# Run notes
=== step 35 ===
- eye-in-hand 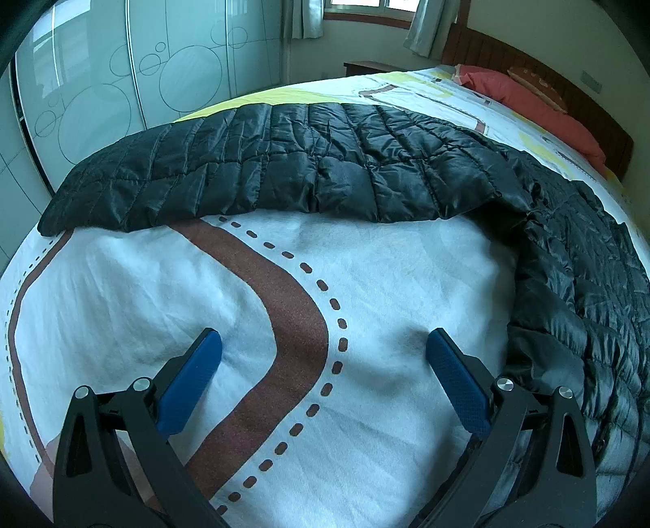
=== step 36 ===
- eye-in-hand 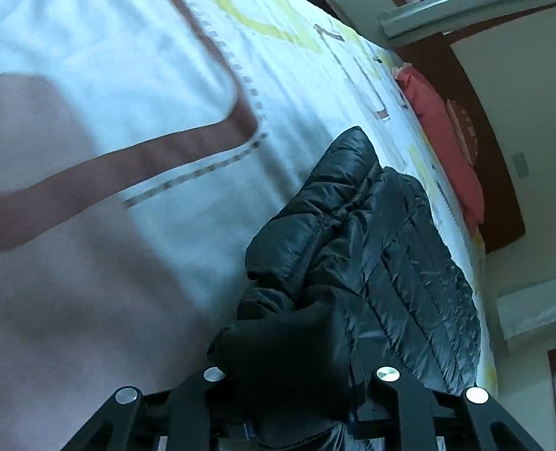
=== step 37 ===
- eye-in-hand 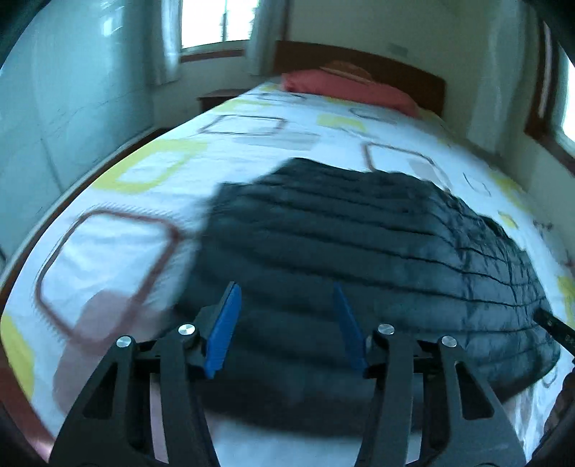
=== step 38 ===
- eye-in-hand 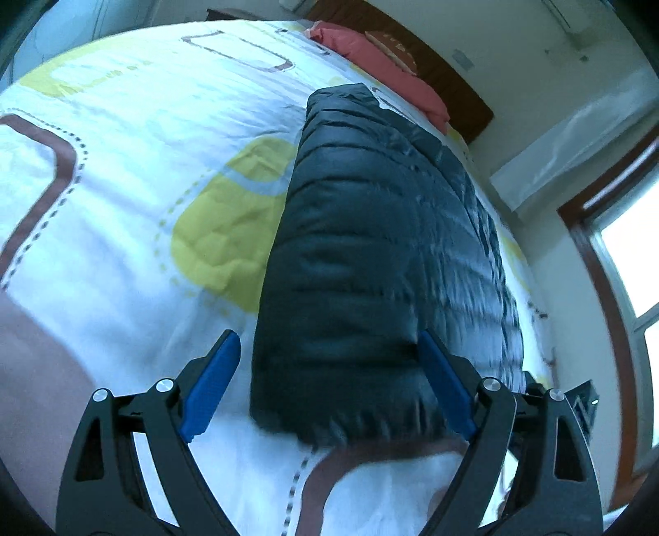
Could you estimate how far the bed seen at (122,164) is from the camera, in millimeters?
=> 135
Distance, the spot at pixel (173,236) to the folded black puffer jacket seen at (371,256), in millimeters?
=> 124
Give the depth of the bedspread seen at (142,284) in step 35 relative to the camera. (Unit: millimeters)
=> 124
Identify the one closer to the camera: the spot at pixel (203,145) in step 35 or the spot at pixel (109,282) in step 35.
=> spot at pixel (109,282) in step 35
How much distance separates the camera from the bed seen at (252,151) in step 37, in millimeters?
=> 454
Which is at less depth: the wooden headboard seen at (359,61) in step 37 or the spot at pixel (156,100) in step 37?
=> wooden headboard seen at (359,61) in step 37
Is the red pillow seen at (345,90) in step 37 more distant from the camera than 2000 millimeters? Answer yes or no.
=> no
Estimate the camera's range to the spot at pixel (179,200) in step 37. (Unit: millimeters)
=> 311
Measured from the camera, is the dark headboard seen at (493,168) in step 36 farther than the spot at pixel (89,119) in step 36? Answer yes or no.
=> yes
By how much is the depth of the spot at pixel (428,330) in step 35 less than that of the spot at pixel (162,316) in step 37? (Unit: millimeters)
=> 66
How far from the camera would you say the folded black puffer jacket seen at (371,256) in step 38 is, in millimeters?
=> 127
